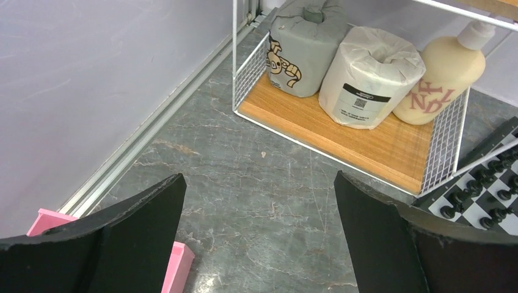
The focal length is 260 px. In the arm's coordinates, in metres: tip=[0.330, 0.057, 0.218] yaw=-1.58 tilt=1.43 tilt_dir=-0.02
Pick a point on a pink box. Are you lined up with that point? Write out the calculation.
Pink box: pixel (51, 219)
Where the gripper would land if lowered vertically: (246, 248)
Error right in the image: about -0.193 m
Error up in the image: about 0.011 m
Image right, in the arm's axes = (cos(yaw), sin(yaw)) = (cos(-1.58), sin(-1.58)) = (-0.009, -1.000)
Image up, in the arm's axes = (-sin(yaw), cos(yaw)) = (1.000, -0.009)
Move = error right * image right + error up * image up = -0.193 * (-0.009, -1.000) + 0.011 * (1.000, -0.009) = (0.013, 0.193) m
Goal = tip + move = (0.330, 0.057) + (0.013, 0.193) = (0.343, 0.250) m
Length of the move = sqrt(0.013^2 + 0.193^2) = 0.193 m
Lined up (within 0.02 m)? 0.193 >= 0.02, so no
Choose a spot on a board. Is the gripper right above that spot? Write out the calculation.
Board: pixel (481, 204)
Where the gripper would land if lowered vertically: (246, 248)
Error right in the image: about 0.320 m
Error up in the image: about 0.056 m
Image right, in the arm's axes = (cos(yaw), sin(yaw)) = (cos(-1.58), sin(-1.58)) = (-0.009, -1.000)
Image up, in the arm's axes = (-sin(yaw), cos(yaw)) = (1.000, -0.009)
Move = error right * image right + error up * image up = 0.320 * (-0.009, -1.000) + 0.056 * (1.000, -0.009) = (0.053, -0.321) m
Goal = tip + move = (0.330, 0.057) + (0.053, -0.321) = (0.383, -0.264) m
Length of the move = sqrt(0.053^2 + (-0.321)^2) = 0.325 m
Lined up (within 0.02 m)? 0.325 >= 0.02, so no
